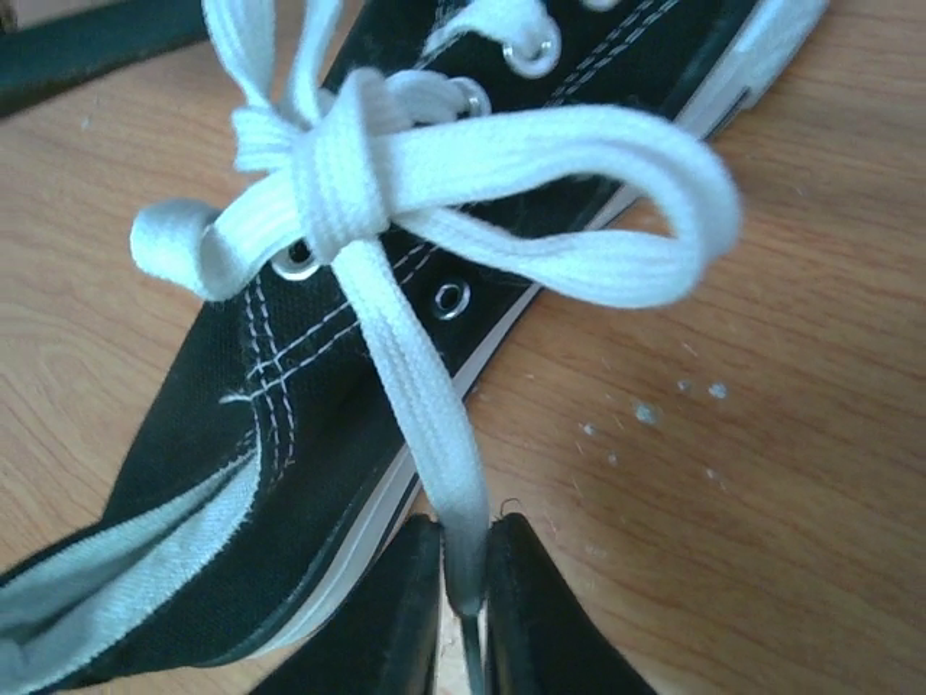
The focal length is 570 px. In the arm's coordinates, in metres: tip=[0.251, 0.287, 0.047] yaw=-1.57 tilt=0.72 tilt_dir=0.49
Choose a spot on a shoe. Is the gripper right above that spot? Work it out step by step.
Shoe: at (307, 406)
Spot straight below the gripper: (469, 547)
Error right in the image ≈ -0.022 m
Error up in the image ≈ 0.023 m
Image right, in the arm's axes = (cos(yaw), sin(yaw)) = (cos(-1.57), sin(-1.57)) = (0.001, -1.000)
Image up, in the arm's axes = (-sin(yaw), cos(yaw)) = (1.000, 0.001)
Move = error right × image right + error up × image up = -0.022 × (0.001, -1.000) + 0.023 × (1.000, 0.001) = (0.023, 0.022) m
Goal = tip + move = (0.251, 0.287) + (0.023, 0.022) = (0.274, 0.309) m
Length of the move = √(0.023² + 0.022²) = 0.032 m
Lined up (within 0.02 m)? 0.032 ≥ 0.02, so no
